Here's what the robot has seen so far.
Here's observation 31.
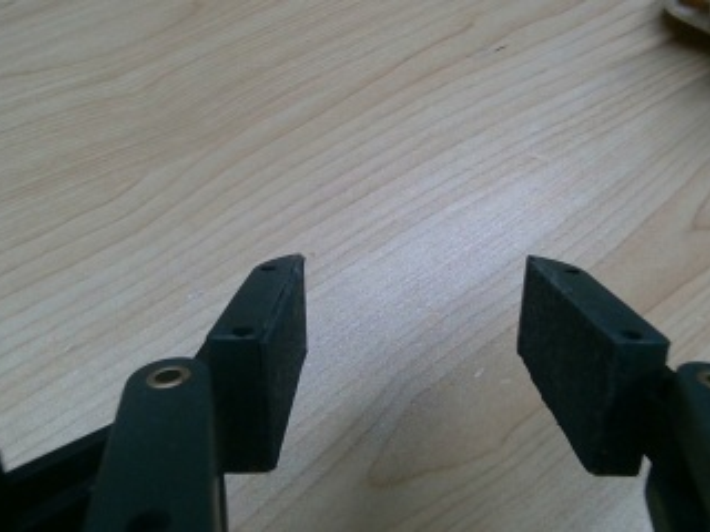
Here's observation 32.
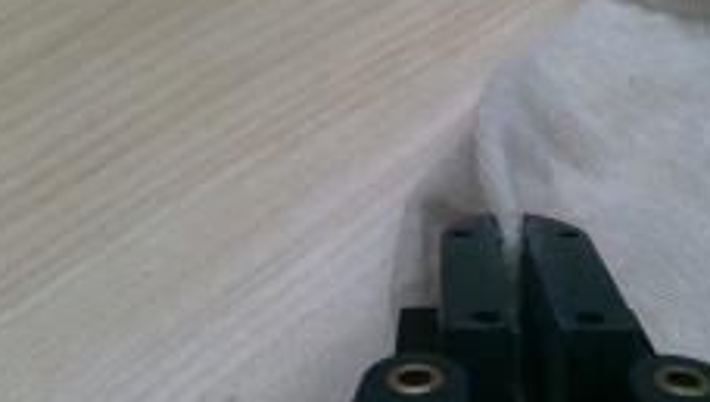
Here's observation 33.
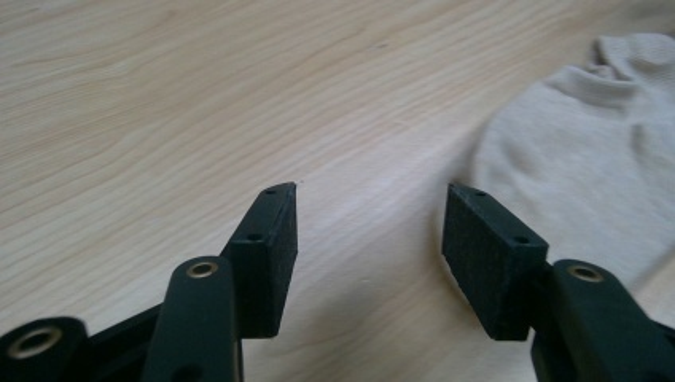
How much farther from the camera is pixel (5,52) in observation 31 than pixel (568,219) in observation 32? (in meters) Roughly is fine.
0.09
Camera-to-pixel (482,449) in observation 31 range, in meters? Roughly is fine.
0.12
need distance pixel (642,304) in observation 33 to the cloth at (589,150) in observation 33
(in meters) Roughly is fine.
0.07
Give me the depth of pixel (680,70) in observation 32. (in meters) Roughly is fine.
0.16
